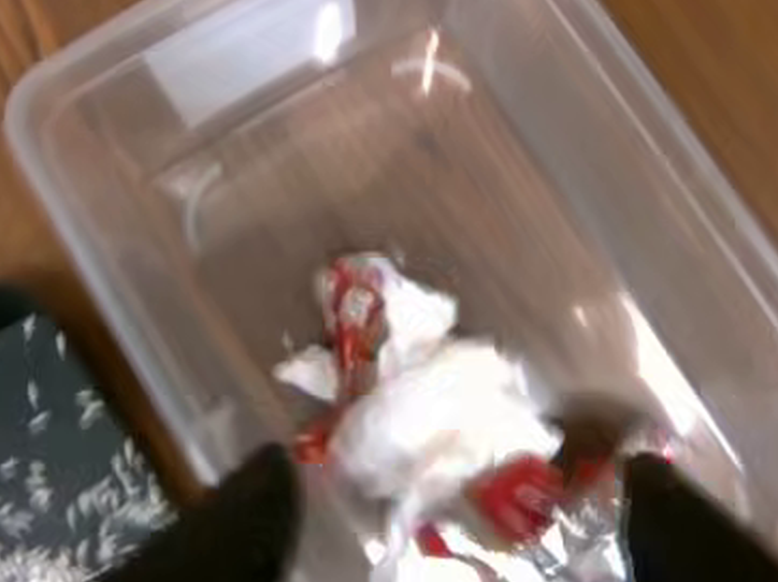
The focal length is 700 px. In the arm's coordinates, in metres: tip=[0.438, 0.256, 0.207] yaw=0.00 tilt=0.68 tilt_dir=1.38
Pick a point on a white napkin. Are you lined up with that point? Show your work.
White napkin: at (439, 415)
Going straight down, the gripper lands at: (389, 419)
Error right in the picture ≈ 0.018 m
Error up in the picture ≈ 0.002 m
Picture right, in the arm's axes = (cos(yaw), sin(yaw)) = (cos(0.00), sin(0.00)) = (1.000, 0.000)
Picture up, in the arm's axes = (-sin(yaw), cos(yaw)) = (0.000, 1.000)
Move = error right × picture right + error up × picture up = 0.018 × (1.000, 0.000) + 0.002 × (0.000, 1.000) = (0.018, 0.002) m
Goal = tip + move = (0.438, 0.256) + (0.018, 0.002) = (0.456, 0.258) m
Distance to move = √(0.018² + 0.002²) = 0.018 m
Lined up (within 0.02 m)? 0.018 < 0.02, so yes
